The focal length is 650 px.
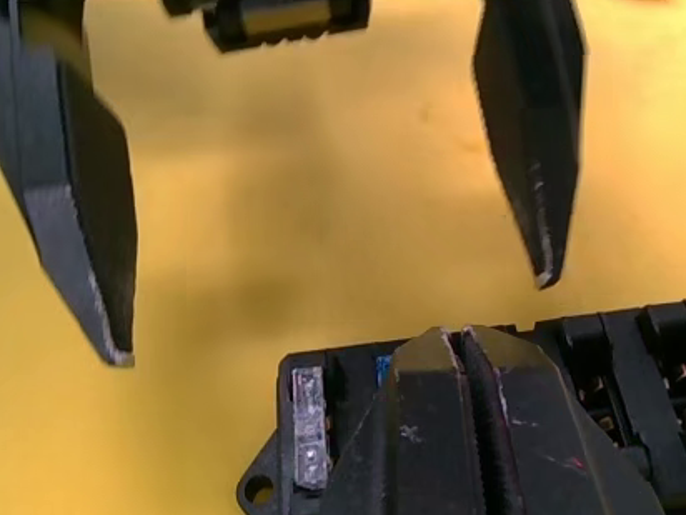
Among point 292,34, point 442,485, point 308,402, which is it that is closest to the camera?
point 442,485

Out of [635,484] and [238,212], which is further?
[238,212]

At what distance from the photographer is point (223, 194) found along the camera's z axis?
18.6cm

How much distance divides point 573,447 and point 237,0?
4.60 inches

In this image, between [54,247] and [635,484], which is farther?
[54,247]

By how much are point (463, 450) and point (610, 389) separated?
0.215 ft

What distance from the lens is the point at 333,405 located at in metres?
0.12

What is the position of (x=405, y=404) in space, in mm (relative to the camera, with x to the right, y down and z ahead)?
(7, 15, 69)

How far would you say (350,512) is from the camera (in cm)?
6.1

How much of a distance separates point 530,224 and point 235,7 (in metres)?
0.08

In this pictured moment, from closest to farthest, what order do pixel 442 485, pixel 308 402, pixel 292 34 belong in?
pixel 442 485 → pixel 308 402 → pixel 292 34

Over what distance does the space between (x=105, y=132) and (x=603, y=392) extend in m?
0.11

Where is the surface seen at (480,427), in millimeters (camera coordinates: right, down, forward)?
(15, 19, 71)

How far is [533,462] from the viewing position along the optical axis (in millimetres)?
62

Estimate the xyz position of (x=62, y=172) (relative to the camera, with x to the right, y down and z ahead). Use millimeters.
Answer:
(-47, -14, 116)

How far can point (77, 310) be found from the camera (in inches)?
4.52

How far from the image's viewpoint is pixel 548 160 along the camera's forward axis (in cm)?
12.0

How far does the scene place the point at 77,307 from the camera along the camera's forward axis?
0.377ft

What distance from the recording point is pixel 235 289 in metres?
0.17

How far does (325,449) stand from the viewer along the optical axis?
4.32 inches

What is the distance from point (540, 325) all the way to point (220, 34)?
9.2 centimetres

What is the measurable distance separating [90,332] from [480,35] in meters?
0.10

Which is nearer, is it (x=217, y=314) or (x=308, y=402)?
(x=308, y=402)
